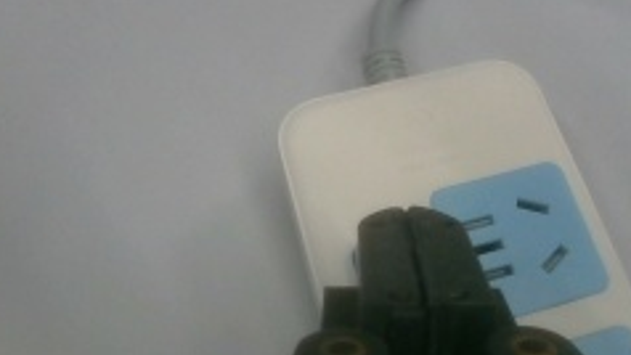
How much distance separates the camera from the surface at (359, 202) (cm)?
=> 13.7 centimeters, roughly.
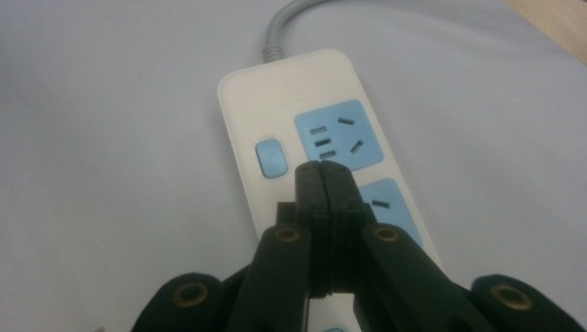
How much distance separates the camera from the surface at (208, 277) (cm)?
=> 6.0 centimeters, roughly.
